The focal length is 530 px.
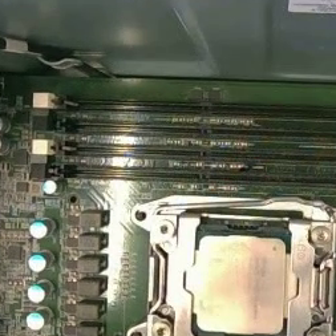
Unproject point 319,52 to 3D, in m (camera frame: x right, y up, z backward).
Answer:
(0.052, 0.040, -0.177)

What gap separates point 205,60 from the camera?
8.09 inches

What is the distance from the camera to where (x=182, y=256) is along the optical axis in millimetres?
235

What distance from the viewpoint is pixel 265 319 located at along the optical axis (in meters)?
0.227

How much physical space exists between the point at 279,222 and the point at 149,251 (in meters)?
0.060

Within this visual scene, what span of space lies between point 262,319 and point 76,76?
0.451ft

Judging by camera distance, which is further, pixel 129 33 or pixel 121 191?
pixel 121 191

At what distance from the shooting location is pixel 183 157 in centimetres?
23.9

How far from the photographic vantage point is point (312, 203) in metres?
0.226

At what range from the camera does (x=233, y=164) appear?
23.6 cm

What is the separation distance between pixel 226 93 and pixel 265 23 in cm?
9.0

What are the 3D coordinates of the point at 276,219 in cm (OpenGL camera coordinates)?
(4.8, -2.3, -22.8)

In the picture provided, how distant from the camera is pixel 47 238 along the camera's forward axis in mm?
252

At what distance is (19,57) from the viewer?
22.4 centimetres

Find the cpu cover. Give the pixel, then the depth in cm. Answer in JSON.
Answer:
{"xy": [327, 285], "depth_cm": 22.4}

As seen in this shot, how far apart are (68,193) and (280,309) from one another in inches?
4.31

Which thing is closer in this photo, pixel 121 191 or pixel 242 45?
pixel 242 45

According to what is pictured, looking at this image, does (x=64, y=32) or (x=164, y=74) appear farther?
(x=164, y=74)
